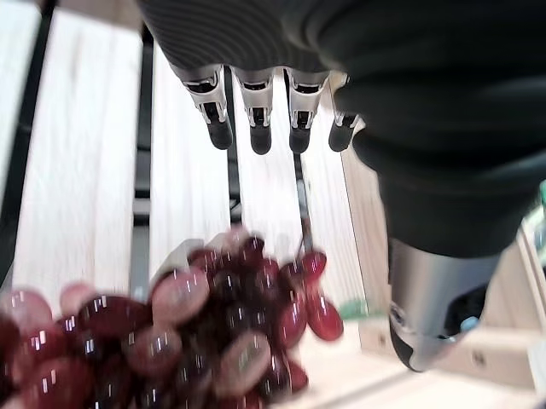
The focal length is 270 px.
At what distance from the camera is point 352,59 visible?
0.164ft

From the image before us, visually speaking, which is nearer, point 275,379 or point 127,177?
point 275,379

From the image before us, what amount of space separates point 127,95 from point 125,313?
0.572 ft

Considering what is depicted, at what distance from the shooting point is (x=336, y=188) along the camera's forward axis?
298 millimetres

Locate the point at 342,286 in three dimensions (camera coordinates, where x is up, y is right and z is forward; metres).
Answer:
(-0.069, 0.066, 0.271)

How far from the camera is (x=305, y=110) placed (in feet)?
0.499

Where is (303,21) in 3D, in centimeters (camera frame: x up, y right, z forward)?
(3.8, 0.5, 5.2)

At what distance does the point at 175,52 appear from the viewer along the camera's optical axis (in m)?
0.079

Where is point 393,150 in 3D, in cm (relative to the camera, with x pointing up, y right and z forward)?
(1.4, 2.3, 5.4)

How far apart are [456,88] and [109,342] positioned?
0.152m

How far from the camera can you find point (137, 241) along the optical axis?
192mm

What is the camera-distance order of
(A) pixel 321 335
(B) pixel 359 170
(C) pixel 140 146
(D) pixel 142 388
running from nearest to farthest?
(D) pixel 142 388 → (A) pixel 321 335 → (C) pixel 140 146 → (B) pixel 359 170

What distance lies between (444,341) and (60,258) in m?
0.207

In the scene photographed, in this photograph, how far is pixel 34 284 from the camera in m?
0.160

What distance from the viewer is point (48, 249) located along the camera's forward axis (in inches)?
6.57

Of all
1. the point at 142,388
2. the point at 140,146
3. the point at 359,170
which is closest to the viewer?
the point at 142,388

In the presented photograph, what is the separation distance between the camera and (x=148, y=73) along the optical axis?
229mm

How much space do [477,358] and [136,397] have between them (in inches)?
7.27

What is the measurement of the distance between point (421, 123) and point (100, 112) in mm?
230

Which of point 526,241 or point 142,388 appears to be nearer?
point 142,388

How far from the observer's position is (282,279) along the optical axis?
0.160 m

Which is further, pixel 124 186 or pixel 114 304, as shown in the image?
pixel 124 186

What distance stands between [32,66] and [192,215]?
0.150 m
